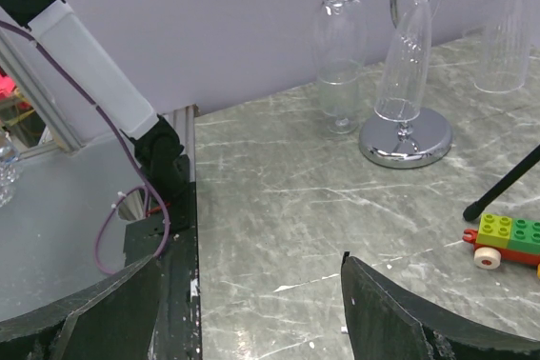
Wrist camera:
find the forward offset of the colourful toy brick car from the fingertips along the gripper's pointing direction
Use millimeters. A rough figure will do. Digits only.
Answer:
161
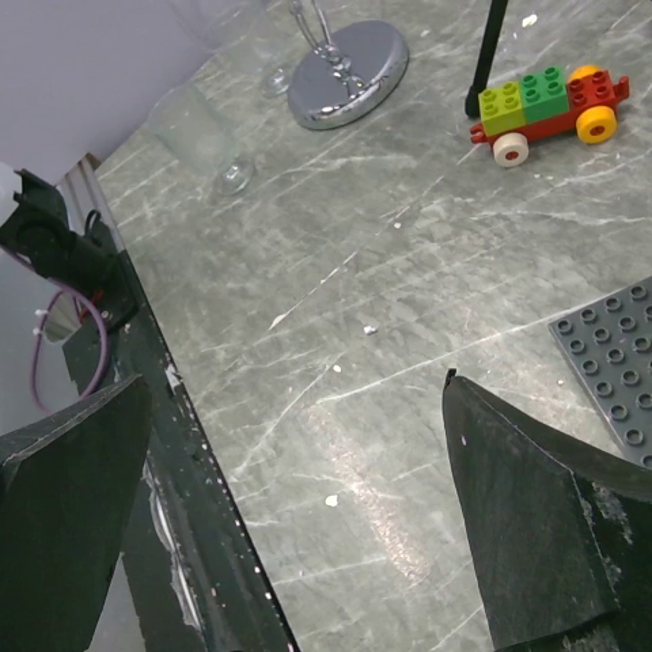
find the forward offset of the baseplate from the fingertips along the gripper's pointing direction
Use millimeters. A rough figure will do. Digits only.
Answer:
117
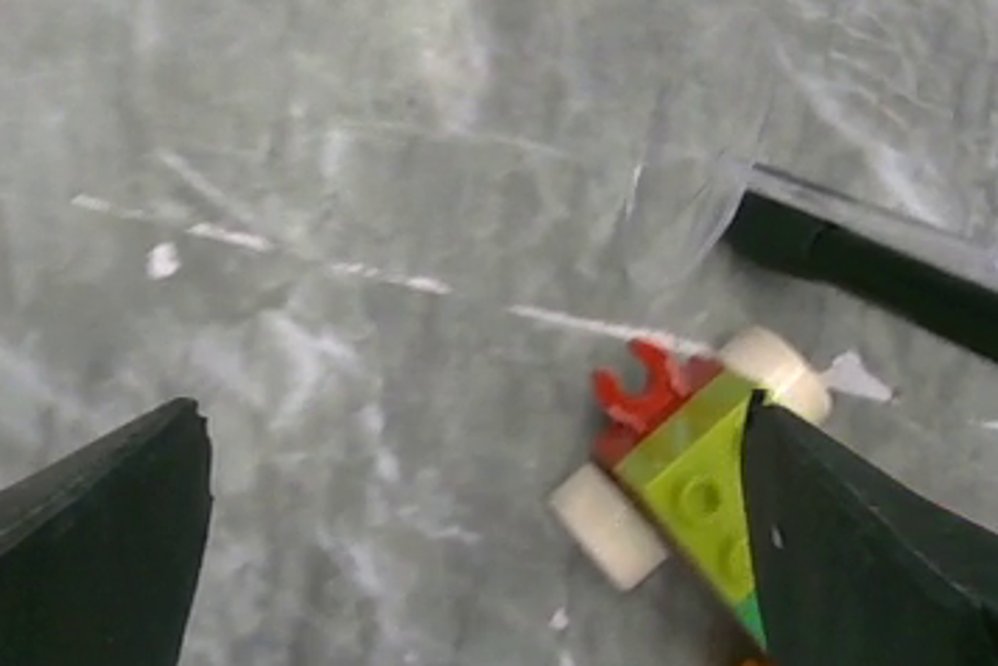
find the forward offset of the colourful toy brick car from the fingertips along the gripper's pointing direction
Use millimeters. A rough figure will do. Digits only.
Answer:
27
